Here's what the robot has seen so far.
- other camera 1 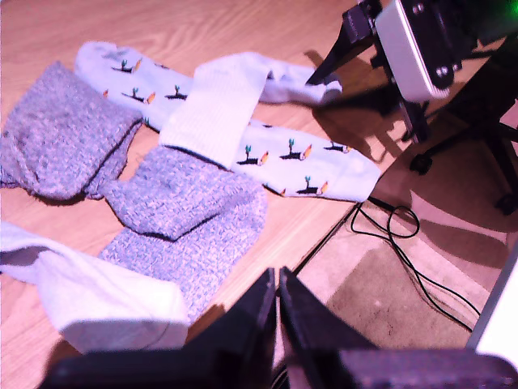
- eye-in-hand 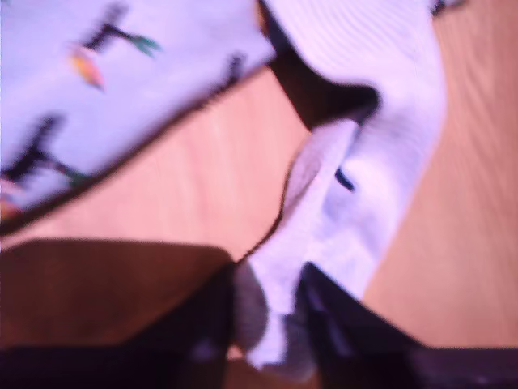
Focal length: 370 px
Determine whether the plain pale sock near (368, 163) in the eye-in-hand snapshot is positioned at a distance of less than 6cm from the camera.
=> No
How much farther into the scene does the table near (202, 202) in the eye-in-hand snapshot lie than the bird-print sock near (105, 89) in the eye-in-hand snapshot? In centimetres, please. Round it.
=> Approximately 3cm
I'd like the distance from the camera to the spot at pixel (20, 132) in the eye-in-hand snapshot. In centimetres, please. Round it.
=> Approximately 9cm
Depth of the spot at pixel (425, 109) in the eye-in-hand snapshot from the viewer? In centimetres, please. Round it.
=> Approximately 14cm
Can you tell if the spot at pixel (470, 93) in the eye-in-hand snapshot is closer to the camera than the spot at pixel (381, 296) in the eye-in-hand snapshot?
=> No
